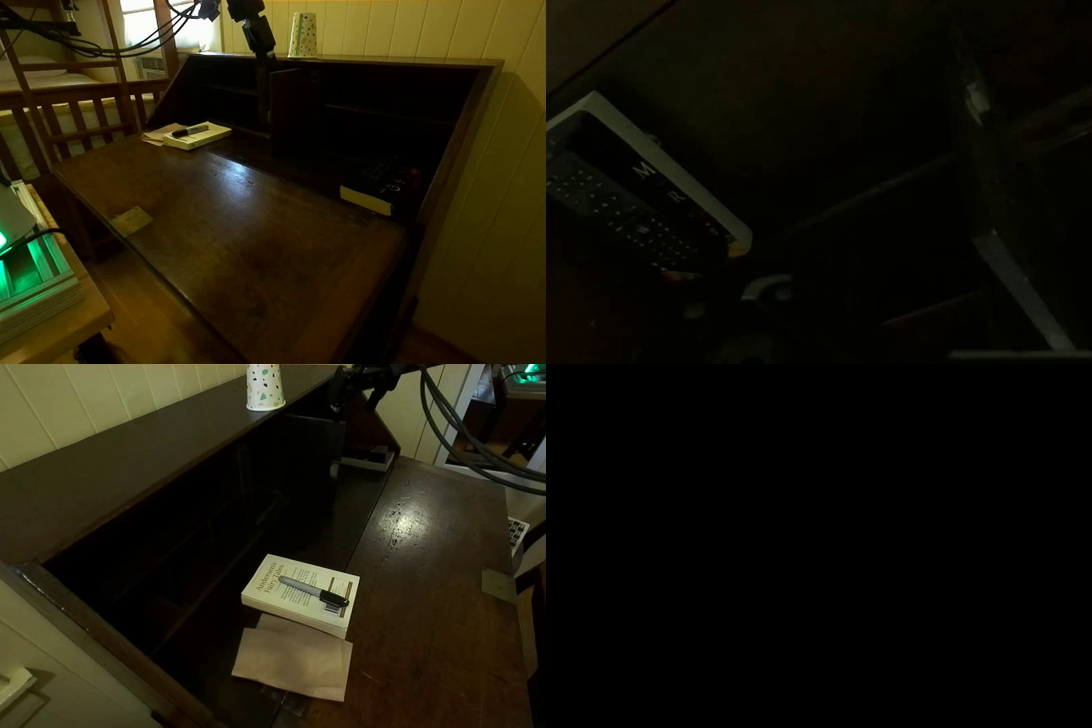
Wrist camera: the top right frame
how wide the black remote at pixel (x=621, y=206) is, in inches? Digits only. 3.3
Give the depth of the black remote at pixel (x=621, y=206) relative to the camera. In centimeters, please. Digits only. 41.4
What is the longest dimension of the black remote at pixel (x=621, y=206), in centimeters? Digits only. 18.3
